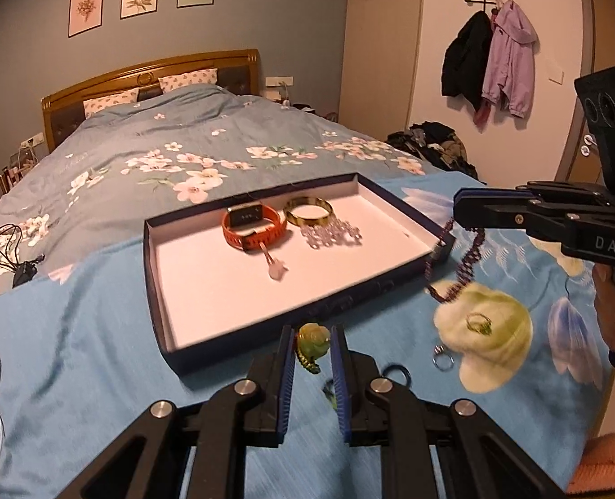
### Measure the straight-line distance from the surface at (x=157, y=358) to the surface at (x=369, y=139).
approx. 1.052 meters

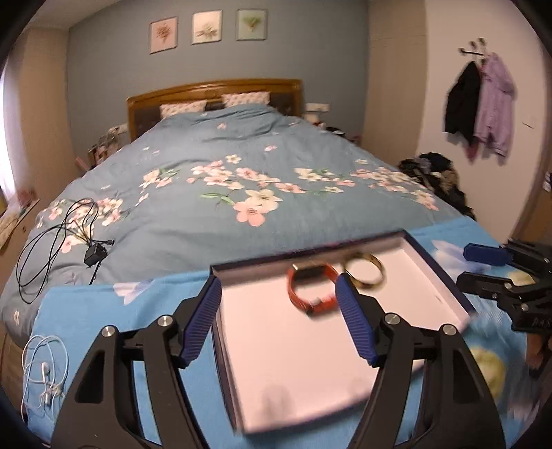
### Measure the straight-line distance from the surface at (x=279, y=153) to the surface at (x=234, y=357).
approx. 0.923 meters

